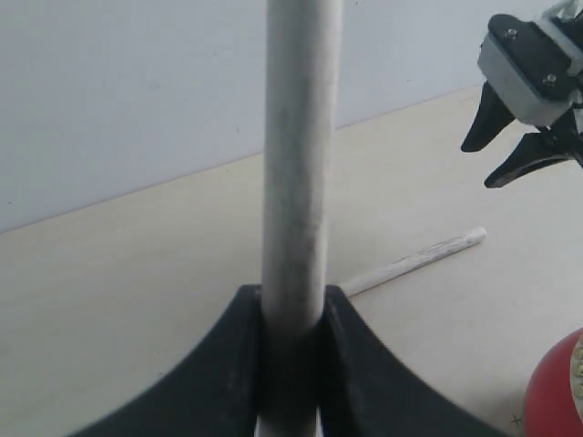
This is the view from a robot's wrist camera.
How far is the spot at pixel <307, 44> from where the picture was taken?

7.6 centimetres

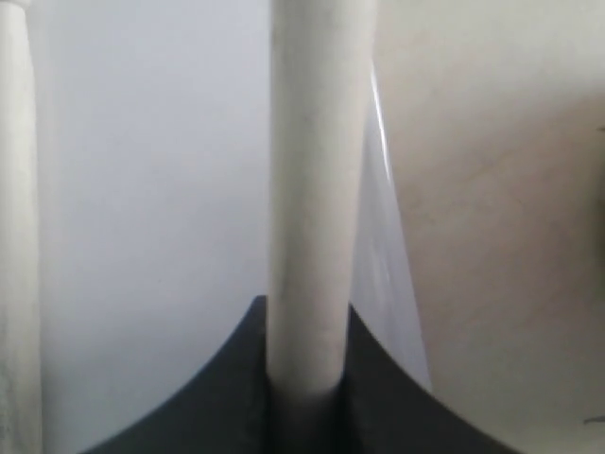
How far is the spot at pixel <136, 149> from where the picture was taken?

15.5 centimetres

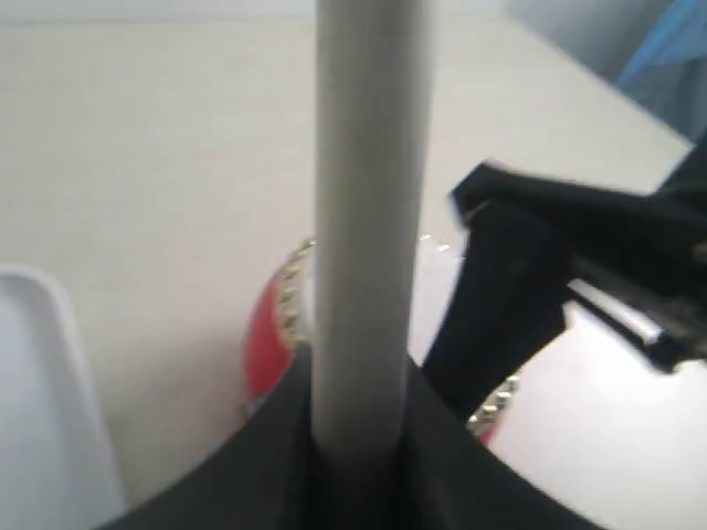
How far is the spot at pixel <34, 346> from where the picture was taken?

30.2 centimetres

